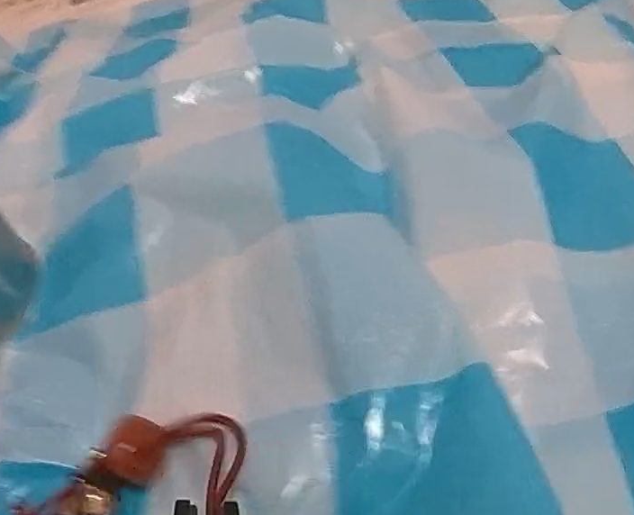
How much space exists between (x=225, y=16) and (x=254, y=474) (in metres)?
0.347

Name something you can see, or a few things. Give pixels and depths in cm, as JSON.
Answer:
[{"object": "checked plastic sheet", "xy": [520, 338], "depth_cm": 14.8}]

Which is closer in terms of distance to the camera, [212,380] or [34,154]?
[212,380]

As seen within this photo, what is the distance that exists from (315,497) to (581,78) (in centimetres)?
21.9

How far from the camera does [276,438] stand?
13.6 cm

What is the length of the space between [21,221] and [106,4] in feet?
1.308

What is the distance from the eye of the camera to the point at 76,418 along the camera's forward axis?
159 millimetres

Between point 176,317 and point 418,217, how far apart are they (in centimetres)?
8.3

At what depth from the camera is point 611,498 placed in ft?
0.384

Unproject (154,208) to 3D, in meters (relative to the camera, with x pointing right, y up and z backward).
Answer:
(-0.059, 0.019, -0.198)

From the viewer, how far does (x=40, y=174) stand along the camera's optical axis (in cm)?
26.8

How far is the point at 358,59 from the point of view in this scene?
280 mm

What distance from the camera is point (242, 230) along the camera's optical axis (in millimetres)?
177

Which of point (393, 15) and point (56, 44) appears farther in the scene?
point (56, 44)

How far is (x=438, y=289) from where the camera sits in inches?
5.96

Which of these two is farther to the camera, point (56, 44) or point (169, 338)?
point (56, 44)

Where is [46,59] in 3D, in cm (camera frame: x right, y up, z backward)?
(-21.3, 17.8, -40.7)

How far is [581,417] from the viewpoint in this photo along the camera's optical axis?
135 mm
